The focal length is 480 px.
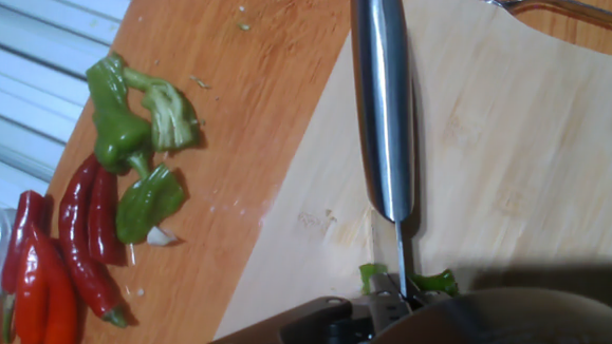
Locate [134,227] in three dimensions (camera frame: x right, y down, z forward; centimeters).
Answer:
(-10.6, 3.4, 29.6)

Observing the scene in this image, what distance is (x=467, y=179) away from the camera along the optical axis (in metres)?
0.263

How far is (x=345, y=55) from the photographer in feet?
0.947

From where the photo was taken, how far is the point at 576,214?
0.824 ft

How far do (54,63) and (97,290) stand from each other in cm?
16.2

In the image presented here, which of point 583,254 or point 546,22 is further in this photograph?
point 546,22

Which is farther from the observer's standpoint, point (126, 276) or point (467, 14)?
point (126, 276)

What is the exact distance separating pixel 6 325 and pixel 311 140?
0.736 ft

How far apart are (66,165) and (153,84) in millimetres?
82

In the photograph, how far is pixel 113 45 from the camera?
1.084ft

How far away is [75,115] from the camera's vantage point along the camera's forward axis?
32.8 centimetres

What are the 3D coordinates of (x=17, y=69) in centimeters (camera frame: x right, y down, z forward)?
(-20.4, -7.3, 34.1)

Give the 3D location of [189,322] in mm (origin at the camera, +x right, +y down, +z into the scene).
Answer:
(-71, 92, 291)

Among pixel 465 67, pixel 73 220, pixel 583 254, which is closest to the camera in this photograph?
pixel 583 254

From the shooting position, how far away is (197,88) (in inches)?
12.41

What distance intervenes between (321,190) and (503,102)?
0.113 metres

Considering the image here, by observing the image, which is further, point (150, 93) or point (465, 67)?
point (150, 93)

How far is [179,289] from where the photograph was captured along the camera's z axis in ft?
0.971

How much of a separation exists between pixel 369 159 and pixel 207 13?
0.566ft

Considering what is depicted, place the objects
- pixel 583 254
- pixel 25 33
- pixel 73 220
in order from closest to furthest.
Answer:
pixel 583 254
pixel 73 220
pixel 25 33

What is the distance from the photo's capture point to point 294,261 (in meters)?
0.271

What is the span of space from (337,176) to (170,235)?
112 mm

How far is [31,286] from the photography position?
0.950ft
